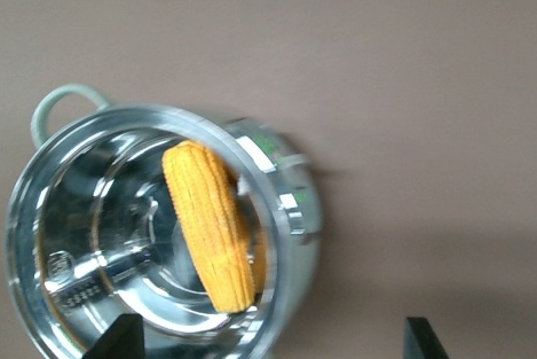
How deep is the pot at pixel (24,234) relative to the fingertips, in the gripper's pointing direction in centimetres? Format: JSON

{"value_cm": 17.6}

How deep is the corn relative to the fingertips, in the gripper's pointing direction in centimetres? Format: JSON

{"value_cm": 20.1}

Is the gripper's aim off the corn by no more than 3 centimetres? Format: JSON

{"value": false}

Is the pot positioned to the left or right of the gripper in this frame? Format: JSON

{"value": "left"}

